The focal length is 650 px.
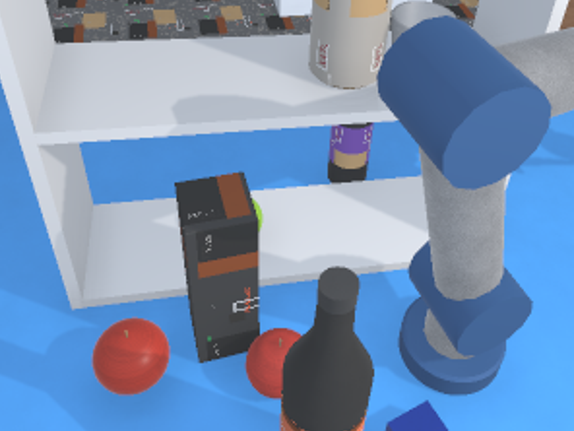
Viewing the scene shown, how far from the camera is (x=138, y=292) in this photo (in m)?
0.821

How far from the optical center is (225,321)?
0.727m

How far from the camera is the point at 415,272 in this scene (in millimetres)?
710

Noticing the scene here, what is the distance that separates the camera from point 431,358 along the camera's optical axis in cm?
73.7

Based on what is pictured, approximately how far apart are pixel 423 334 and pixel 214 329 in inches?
9.33

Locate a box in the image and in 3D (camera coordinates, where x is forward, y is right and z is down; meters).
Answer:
(220, 263), at (0.656, -0.064, 0.045)

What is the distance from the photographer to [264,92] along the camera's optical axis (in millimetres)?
681

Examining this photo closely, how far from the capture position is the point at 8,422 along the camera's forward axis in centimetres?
72.7

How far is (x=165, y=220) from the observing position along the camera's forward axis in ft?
2.957

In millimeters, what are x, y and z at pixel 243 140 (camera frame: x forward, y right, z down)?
(1040, -68, -120)

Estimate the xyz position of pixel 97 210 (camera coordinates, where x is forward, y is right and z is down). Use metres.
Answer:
(0.912, -0.252, -0.009)

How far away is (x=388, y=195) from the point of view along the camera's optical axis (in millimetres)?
942
